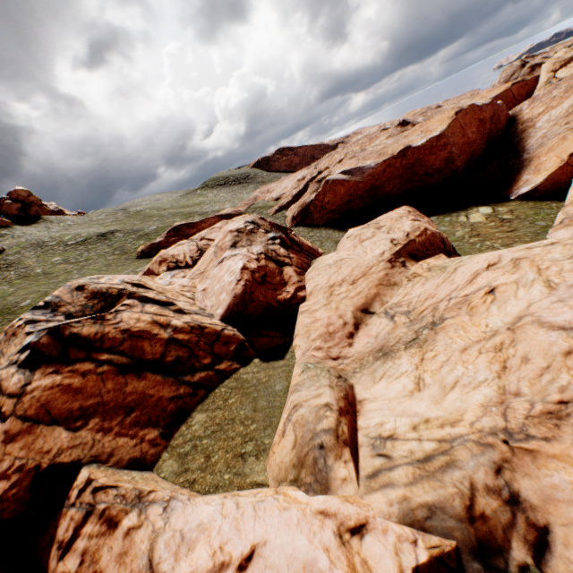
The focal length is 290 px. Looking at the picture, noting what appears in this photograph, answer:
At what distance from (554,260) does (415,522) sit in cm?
1122

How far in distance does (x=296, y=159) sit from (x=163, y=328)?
73.1 m

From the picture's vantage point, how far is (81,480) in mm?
11664

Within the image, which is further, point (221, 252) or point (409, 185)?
point (409, 185)

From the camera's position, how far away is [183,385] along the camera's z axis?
15922 millimetres

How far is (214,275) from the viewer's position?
24109 mm

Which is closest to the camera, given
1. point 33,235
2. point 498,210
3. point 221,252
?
point 221,252

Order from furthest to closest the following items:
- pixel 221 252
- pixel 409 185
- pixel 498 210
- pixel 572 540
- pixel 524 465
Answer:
1. pixel 409 185
2. pixel 498 210
3. pixel 221 252
4. pixel 524 465
5. pixel 572 540

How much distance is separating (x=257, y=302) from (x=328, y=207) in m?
22.8

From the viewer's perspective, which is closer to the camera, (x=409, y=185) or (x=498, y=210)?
(x=498, y=210)

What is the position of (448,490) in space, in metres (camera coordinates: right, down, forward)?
(4.74, 5.94, 8.35)

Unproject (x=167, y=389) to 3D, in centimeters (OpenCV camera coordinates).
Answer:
(-640, 557, 1545)

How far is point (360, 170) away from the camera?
37.5m

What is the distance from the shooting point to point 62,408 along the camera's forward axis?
13141 mm

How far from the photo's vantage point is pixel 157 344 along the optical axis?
1650 centimetres

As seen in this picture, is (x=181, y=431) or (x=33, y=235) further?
(x=33, y=235)

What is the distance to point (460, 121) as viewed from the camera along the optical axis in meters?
38.1

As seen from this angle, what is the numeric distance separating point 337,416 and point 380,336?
6407 mm

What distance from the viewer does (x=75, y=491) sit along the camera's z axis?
1145 cm

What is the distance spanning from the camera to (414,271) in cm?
2042

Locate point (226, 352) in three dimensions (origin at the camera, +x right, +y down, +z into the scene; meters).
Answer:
(-3.79, 4.13, 17.97)

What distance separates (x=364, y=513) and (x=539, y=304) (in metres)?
9.75

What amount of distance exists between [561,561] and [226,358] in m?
15.2
